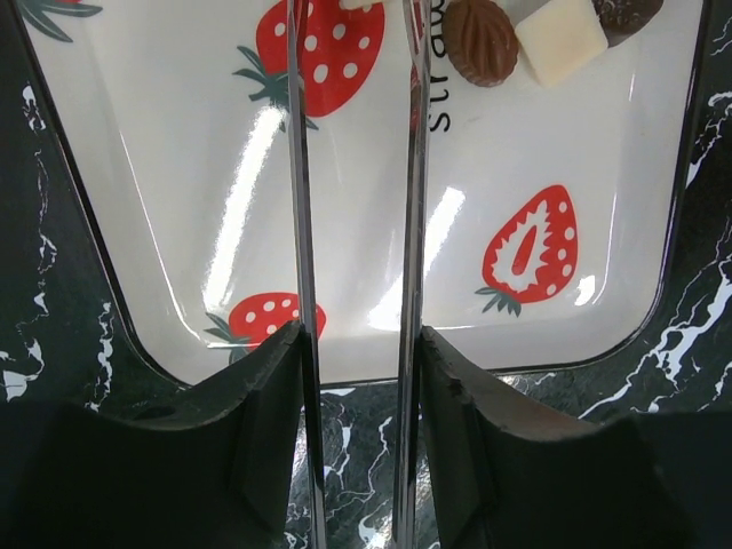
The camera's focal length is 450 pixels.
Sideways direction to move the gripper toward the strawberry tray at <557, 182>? right
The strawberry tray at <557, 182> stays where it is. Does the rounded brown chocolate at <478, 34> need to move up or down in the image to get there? down
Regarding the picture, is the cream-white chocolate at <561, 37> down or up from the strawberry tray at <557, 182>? up
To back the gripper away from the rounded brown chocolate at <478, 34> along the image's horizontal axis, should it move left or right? left
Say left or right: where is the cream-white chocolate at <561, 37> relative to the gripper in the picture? right
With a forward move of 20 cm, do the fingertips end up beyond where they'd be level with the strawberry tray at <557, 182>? yep
